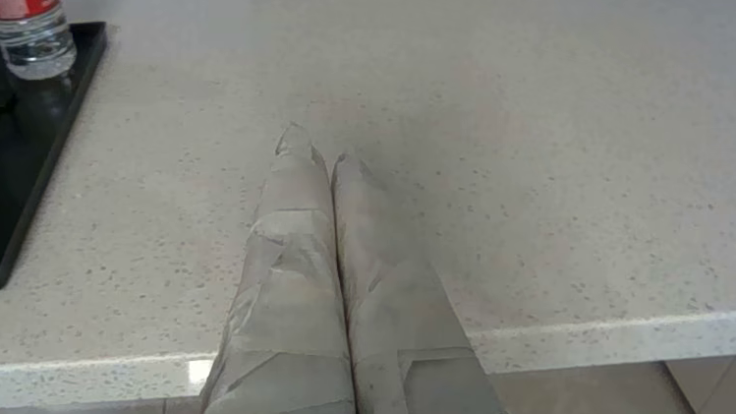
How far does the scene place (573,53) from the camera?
597mm

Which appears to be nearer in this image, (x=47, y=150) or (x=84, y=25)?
(x=47, y=150)

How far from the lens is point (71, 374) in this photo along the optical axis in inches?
13.20

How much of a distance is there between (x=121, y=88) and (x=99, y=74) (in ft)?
0.123

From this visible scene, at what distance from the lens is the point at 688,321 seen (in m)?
0.379

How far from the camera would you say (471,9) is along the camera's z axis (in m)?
0.665

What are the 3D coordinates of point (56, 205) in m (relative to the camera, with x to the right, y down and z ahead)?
(-0.221, -0.002, 0.423)

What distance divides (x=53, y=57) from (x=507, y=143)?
1.321ft

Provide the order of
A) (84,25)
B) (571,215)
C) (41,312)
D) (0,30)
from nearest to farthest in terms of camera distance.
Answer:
(41,312)
(571,215)
(0,30)
(84,25)

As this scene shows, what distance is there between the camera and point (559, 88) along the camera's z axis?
0.554m

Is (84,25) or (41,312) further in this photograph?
(84,25)

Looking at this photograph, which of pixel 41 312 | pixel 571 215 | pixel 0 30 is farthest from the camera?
pixel 0 30

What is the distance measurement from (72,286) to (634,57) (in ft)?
1.651

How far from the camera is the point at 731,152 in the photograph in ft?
1.614

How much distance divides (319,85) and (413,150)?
121 millimetres

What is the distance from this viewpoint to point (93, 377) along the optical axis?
33.9cm

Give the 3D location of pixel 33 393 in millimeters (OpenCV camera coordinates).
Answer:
(-193, 108, 341)

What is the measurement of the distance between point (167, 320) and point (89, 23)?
1.286ft

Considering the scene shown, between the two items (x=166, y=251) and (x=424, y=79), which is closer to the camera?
(x=166, y=251)

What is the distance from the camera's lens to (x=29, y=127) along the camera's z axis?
490mm

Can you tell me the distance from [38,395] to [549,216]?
13.26 inches

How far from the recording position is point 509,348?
0.372 m

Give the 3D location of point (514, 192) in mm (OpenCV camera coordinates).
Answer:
(98, -10, 452)
